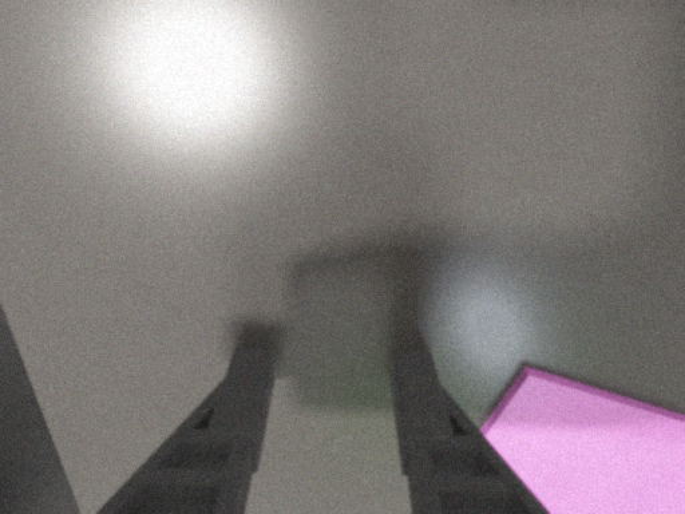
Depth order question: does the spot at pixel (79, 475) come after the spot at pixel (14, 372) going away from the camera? Nope
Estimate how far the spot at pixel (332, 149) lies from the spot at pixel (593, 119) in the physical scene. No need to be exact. 2 inches
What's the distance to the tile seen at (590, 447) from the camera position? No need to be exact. 5 inches
